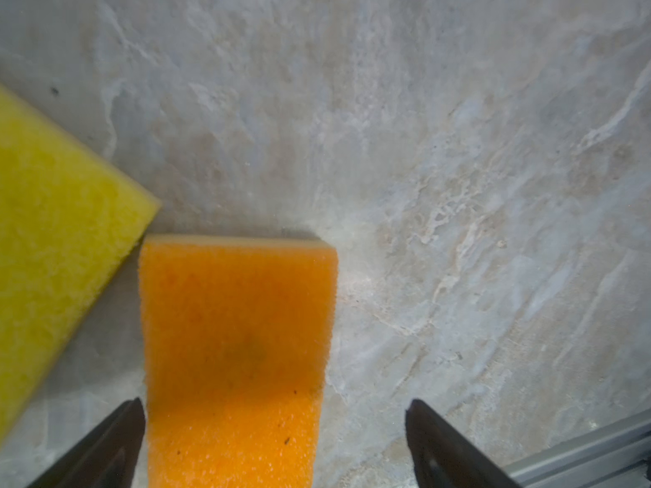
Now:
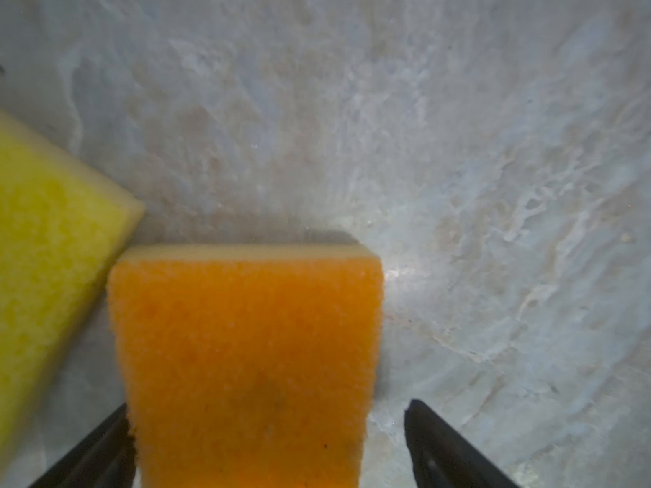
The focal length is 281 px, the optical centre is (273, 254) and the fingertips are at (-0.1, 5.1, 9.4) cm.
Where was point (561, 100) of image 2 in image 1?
[454, 147]
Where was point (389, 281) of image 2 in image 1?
[343, 269]
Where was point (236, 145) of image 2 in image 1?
[234, 162]
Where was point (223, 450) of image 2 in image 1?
[216, 395]
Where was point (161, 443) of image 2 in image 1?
[169, 389]
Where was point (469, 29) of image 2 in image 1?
[395, 96]
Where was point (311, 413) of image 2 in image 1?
[285, 364]
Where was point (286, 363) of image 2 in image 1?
[268, 324]
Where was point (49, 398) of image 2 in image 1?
[60, 365]
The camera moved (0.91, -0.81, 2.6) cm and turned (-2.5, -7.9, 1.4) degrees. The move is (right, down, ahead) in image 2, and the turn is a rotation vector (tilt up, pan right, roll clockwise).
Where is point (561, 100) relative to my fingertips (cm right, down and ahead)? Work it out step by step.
Match in image 1: (454, 147)
Lens distortion: small
With the camera's turn undone = (454, 147) rotated by (2.5, 7.9, -1.4) degrees = (516, 115)
Disparity in x = 516 - 561 = -45 px
Pixels from centre = 516 - 273 = 243 px
Depth = (focal length × move right - pixels from centre × move ahead) / disparity = (281 × 0.91 - 243 × 2.6) / (-45) = (255.71 - 631.8) / (-45) = -376.09 / (-45) = 8.4 cm
Right of the camera ≈ 8.6 cm
Down from the camera ≈ -4.3 cm
Offset = (right, down, depth) - fingertips = (8.6, -4.3, 8.4) - (-0.1, 5.1, 9.4) = (8.7, -9.4, -1.0) cm
If I closed now, would that point be between the fingertips? no
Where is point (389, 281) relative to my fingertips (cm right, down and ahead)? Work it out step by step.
Match in image 1: (343, 269)
Lens distortion: small
With the camera's turn undone = (343, 269) rotated by (2.5, 7.9, -1.4) degrees = (386, 255)
Disparity in y = 255 - 281 = -26 px
Pixels from centre = 255 - 254 = 1 px
Depth = (focal length × move down - pixels from centre × move ahead) / disparity = (281 × (-0.81) - 1 × 2.6) / (-26) = (-227.61 - 2.6) / (-26) = -230.21 / (-26) = 8.9 cm
Right of the camera = (x - centre x) × depth / focal length = (389 - 273) × 8.9 / 281 = 3.7 cm
Down from the camera = (y - centre y) × depth / focal length = (281 - 254) × 8.9 / 281 = 0.9 cm
Offset = (right, down, depth) - fingertips = (3.7, 0.9, 8.9) - (-0.1, 5.1, 9.4) = (3.8, -4.2, -0.5) cm
If I closed now, would that point be between the fingertips? no
